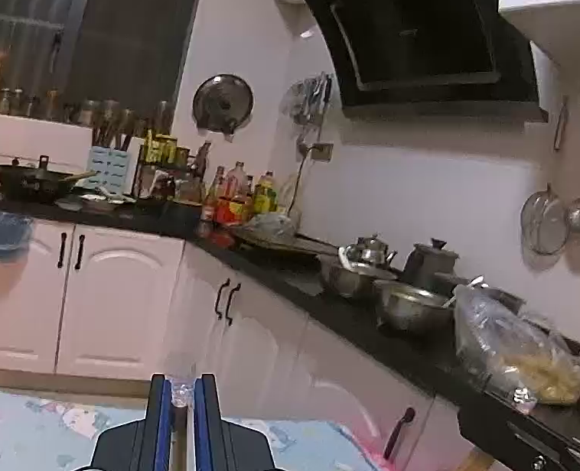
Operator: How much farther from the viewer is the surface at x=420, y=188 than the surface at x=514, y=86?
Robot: By about 0.41 metres.
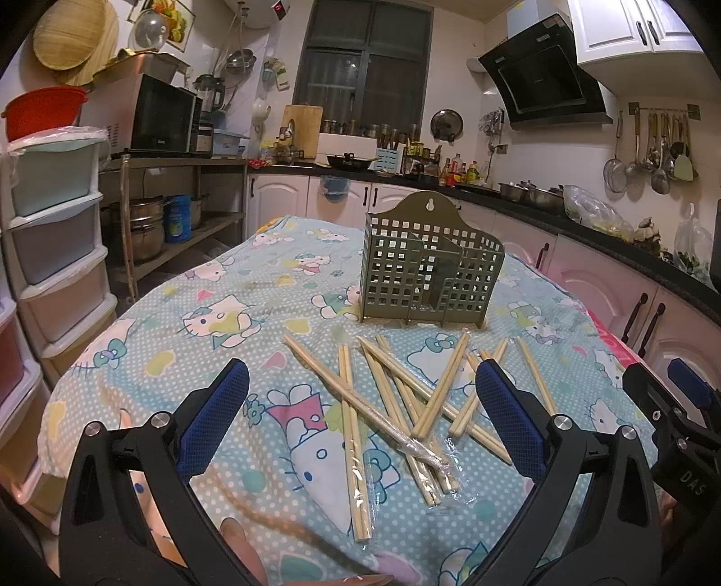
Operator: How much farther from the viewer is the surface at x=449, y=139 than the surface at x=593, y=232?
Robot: By about 1.62 metres.
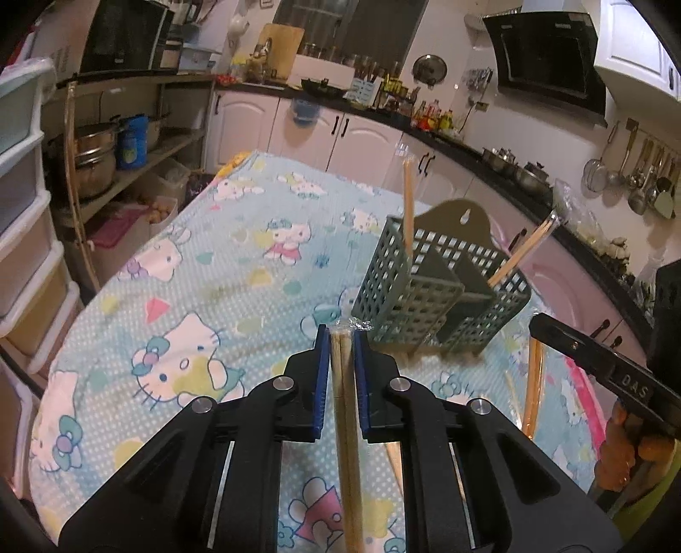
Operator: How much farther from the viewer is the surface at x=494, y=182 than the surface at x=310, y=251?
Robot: By about 0.43 metres.
